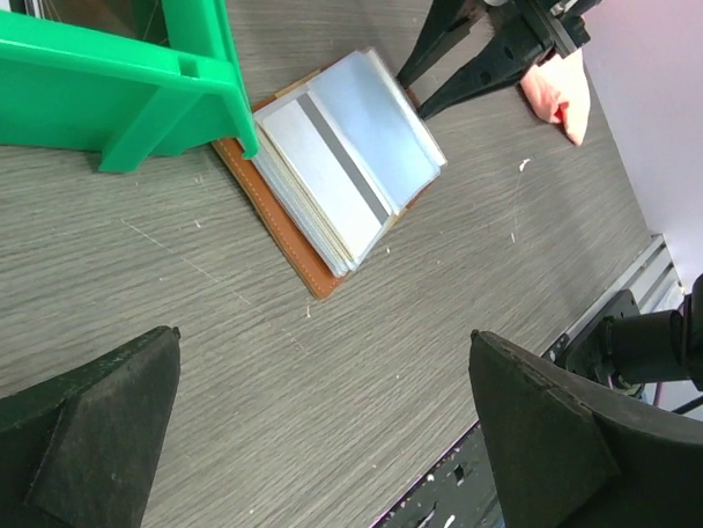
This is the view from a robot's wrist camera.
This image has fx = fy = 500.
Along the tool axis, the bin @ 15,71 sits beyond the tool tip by 52 mm.
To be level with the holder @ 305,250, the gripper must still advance 100 mm.
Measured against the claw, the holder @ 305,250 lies left.
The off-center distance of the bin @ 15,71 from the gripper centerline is 86 mm left.
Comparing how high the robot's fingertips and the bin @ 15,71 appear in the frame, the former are lower.
